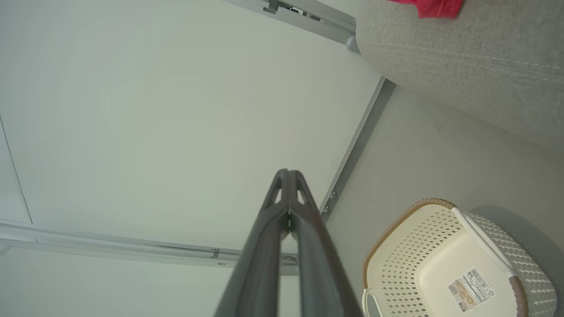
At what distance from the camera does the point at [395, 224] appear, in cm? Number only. 44.1
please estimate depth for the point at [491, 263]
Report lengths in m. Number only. 0.374
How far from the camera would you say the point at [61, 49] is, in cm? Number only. 57.1
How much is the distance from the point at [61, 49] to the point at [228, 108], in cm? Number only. 48.6
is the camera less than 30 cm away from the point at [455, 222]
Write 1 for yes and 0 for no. 0
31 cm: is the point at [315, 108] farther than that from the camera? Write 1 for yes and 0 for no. 1
